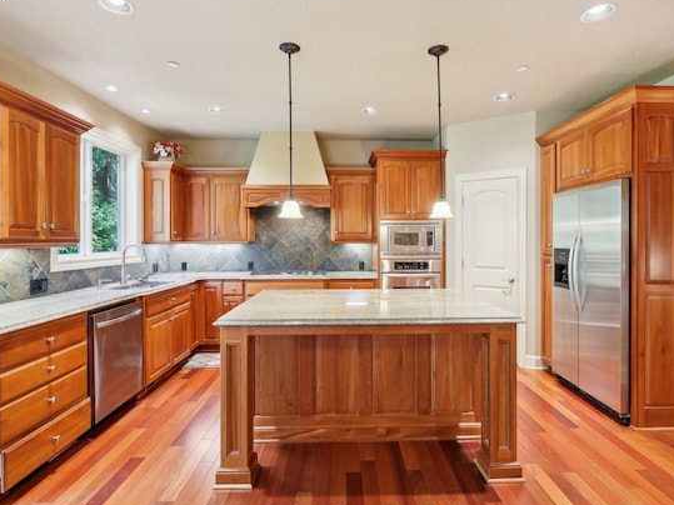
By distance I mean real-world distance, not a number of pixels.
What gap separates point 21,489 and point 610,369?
3.88 metres

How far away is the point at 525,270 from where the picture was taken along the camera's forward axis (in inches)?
160

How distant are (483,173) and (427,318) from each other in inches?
108

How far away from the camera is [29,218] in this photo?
8.56ft

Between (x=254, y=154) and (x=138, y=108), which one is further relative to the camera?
(x=254, y=154)

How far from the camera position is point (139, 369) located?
334cm

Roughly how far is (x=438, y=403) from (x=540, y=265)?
2169mm

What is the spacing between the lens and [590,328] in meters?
3.08

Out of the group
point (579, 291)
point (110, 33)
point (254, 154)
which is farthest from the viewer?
point (254, 154)

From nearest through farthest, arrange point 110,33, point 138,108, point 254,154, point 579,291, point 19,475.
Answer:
point 19,475 < point 110,33 < point 579,291 < point 138,108 < point 254,154

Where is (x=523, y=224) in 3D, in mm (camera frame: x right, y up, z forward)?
(1979, 299, 4071)

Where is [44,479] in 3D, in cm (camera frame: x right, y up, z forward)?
(-166, -129, 229)

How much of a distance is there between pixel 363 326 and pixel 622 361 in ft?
6.83

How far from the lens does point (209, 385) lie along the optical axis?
3738 millimetres

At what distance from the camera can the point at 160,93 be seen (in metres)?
3.66

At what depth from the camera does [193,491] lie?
215 centimetres

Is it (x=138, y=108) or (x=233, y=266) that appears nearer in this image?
(x=138, y=108)

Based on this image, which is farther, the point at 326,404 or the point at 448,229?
the point at 448,229

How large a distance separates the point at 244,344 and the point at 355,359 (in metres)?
0.81

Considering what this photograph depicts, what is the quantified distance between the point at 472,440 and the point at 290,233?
3.51m

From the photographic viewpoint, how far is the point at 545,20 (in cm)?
236

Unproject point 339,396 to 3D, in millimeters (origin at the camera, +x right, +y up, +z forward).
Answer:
(20, -975, 2649)

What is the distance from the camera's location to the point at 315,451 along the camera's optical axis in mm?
2521
